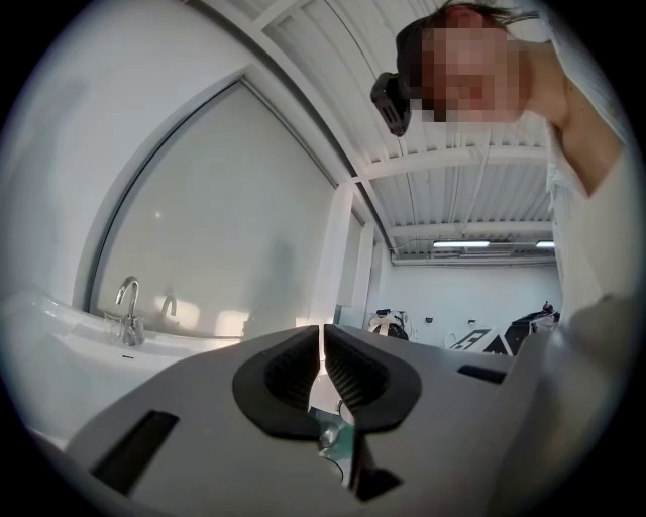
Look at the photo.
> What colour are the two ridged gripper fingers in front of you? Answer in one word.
Black
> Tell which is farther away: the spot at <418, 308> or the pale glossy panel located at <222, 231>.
The spot at <418, 308>, by depth.
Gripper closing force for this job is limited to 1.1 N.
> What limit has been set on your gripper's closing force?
My closing force is limited to 1.1 N.
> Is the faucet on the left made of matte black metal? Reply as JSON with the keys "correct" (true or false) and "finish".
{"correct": false, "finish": "shiny silver chrome"}
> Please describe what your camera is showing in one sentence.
A wide fisheye view shows my gripper's dark ridged fingers in a bright white room with a sink and a curved faucet on the left, and a person with a blurred face leaning in at the upper right.
